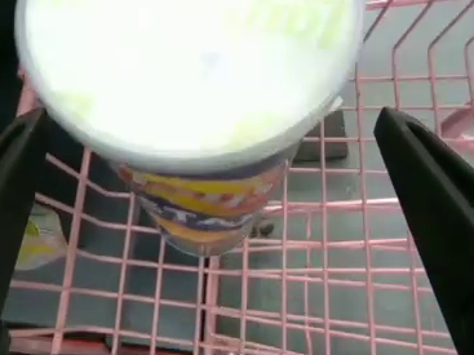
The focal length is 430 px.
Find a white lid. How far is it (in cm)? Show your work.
Location: (189, 9)
Opposite edges: (17, 38), (359, 38)
Span in the image = 359 − 17 = 342 px
Physical span ≈ 7.2 cm
Distance = focal length × physical span ÷ span in the image = 430 × 7.2 ÷ 342 = 9.1 cm
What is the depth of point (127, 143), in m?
0.080
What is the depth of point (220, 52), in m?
0.086
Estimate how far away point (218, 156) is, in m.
0.080
